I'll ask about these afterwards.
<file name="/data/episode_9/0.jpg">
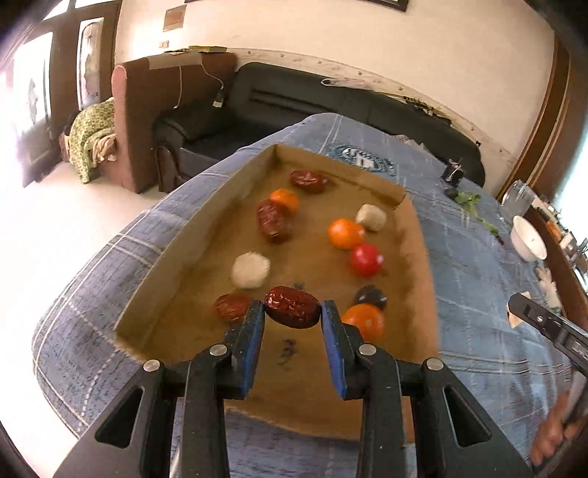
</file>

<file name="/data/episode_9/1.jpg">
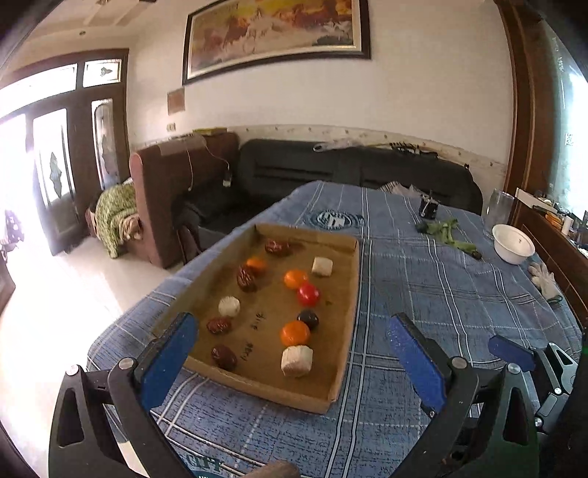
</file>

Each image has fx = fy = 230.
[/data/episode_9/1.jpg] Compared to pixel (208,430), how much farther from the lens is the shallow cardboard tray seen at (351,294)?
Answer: About 15.7 cm
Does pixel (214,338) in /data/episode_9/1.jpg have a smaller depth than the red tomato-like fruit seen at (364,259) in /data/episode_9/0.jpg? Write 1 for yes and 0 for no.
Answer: 0
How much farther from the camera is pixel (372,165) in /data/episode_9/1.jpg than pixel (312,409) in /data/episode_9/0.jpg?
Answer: 122.0 cm
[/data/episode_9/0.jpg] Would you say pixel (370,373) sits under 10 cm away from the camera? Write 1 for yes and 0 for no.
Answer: 1
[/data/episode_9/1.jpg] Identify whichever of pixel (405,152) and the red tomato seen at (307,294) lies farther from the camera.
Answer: Pixel (405,152)
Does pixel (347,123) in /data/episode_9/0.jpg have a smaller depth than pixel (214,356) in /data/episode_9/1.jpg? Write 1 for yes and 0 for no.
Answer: 0
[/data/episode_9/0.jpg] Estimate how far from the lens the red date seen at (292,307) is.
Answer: About 11.4 cm
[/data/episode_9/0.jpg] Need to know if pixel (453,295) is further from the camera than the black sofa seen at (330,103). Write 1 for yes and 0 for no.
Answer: 0
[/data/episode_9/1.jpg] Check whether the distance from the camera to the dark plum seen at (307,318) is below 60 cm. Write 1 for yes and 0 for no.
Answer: 1
